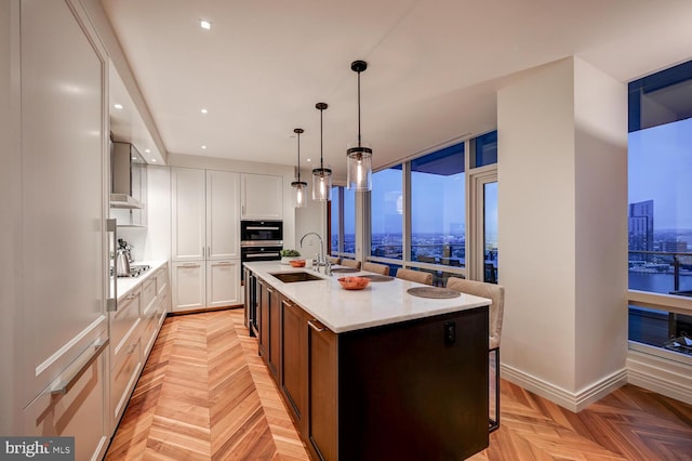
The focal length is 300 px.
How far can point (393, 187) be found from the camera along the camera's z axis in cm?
588

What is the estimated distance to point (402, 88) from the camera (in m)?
2.71

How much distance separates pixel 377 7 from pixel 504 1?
2.33 feet

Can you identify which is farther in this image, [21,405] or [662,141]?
[662,141]

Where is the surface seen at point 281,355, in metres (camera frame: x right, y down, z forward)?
(-0.49, 0.95, 2.27)

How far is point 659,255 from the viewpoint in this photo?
103 inches

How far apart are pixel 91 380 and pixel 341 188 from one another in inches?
239

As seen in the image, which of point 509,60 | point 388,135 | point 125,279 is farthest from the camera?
point 388,135

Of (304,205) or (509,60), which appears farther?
(304,205)

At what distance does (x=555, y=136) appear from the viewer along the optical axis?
2.37 metres

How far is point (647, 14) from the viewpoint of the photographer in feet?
5.87

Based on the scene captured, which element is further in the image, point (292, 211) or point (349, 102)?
point (292, 211)

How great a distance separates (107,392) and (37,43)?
68.8 inches

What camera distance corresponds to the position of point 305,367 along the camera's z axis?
68.2 inches

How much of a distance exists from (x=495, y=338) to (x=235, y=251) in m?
4.45

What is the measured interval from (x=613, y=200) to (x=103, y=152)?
3746mm

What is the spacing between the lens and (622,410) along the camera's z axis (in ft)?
7.36

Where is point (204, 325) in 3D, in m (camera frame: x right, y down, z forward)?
(-2.06, 1.38, 4.38)

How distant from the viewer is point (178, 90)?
2742mm

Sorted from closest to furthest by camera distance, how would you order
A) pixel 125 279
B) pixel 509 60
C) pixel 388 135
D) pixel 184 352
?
1. pixel 509 60
2. pixel 125 279
3. pixel 184 352
4. pixel 388 135

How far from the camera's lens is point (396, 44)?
2072 mm

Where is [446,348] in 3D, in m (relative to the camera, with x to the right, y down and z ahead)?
(0.56, 0.66, 1.68)

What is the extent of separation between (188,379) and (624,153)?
14.5 ft
